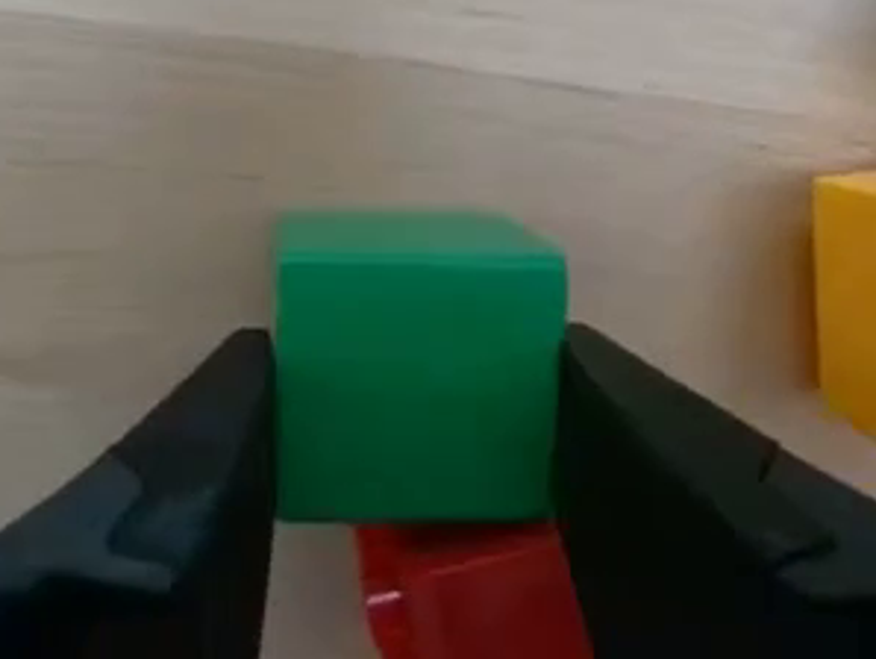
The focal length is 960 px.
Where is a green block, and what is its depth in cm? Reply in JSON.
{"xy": [415, 289], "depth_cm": 9.5}
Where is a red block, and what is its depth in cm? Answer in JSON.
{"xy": [474, 622], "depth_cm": 10.1}
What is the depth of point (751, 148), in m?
0.13
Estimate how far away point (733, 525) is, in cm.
6.5
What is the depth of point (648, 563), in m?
0.08
